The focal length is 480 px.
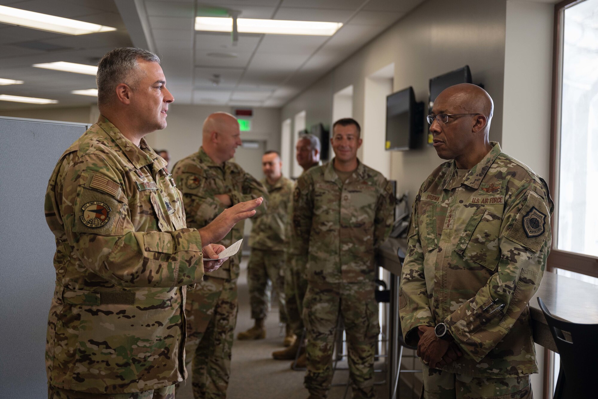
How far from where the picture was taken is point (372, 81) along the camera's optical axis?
5188 mm

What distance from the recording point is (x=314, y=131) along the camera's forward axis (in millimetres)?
7227

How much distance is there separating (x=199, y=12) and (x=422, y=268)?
3.36m

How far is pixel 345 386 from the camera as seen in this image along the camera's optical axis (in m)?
3.65

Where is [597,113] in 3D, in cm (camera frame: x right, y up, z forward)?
(147, 42, 236)

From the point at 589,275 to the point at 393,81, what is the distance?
261 cm

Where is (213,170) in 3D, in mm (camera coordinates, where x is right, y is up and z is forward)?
(-542, 185, 3020)

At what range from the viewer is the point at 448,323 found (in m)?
1.63

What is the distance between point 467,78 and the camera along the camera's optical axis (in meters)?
2.93

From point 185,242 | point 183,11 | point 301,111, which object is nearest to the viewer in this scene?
point 185,242

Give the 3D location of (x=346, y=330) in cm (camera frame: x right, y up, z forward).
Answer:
(30, -83, 303)

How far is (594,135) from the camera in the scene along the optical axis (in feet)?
7.79

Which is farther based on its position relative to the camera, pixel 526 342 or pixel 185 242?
pixel 526 342

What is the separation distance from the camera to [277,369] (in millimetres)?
4008

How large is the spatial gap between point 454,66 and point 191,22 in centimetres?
255

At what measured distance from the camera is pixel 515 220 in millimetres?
1546

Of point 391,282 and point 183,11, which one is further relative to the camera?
point 183,11

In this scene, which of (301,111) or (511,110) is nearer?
(511,110)

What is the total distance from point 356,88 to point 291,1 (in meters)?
1.81

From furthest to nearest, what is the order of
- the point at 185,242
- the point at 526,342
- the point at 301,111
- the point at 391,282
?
1. the point at 301,111
2. the point at 391,282
3. the point at 526,342
4. the point at 185,242

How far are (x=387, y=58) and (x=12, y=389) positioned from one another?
3879mm

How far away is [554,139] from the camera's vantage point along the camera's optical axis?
8.84ft

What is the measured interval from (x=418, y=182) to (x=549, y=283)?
1.88 metres
